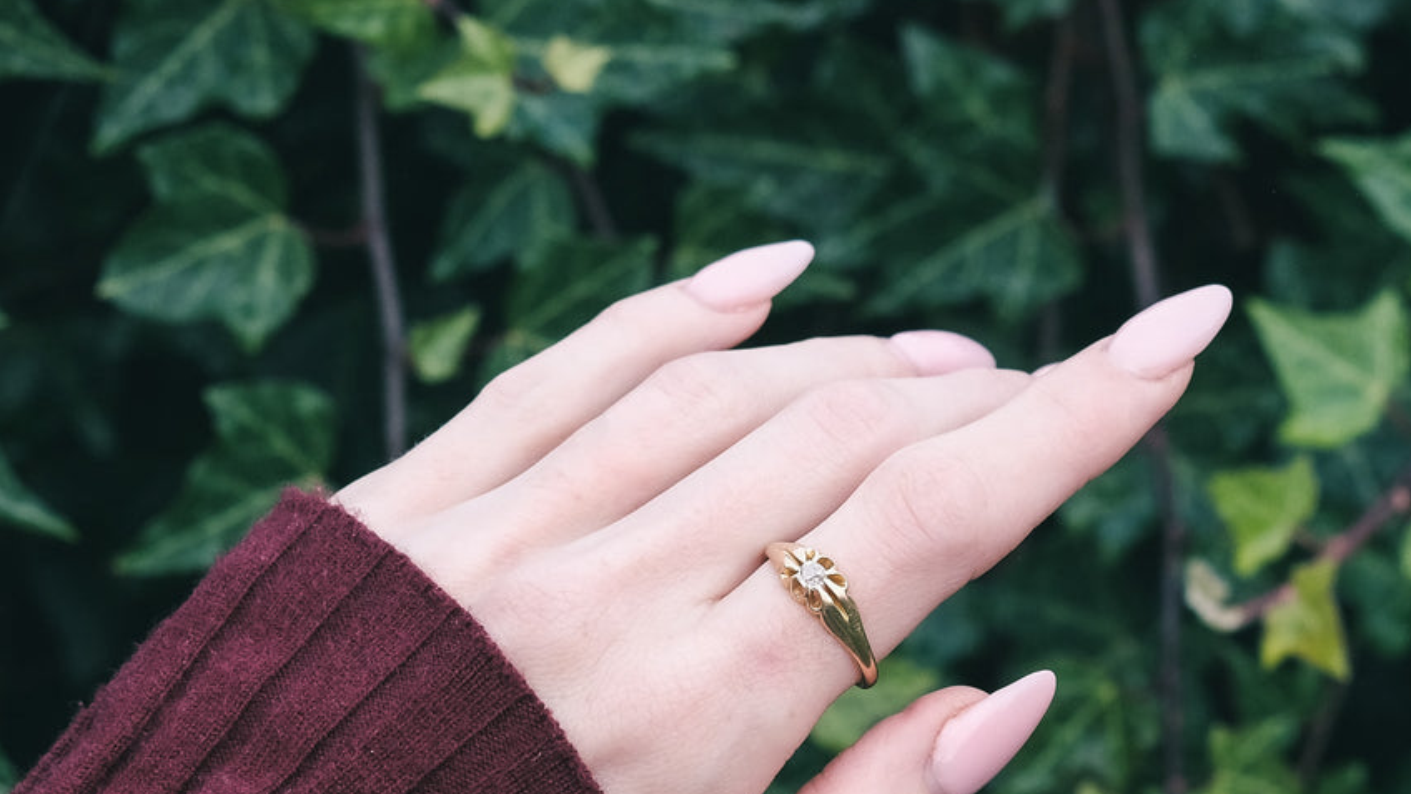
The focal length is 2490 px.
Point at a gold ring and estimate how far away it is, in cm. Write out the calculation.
Pixel: (824, 601)
Opposite edges: (782, 545), (877, 673)
Size in the image = √((877 - 782)² + (673 - 545)²) = 159 px
True size ≈ 1.9 cm
Depth = focal length × true size / size in the image = 2490 × 1.9 / 159 = 29.8 cm
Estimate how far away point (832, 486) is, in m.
0.307
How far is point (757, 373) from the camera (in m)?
0.321
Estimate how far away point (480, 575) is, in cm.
30.6
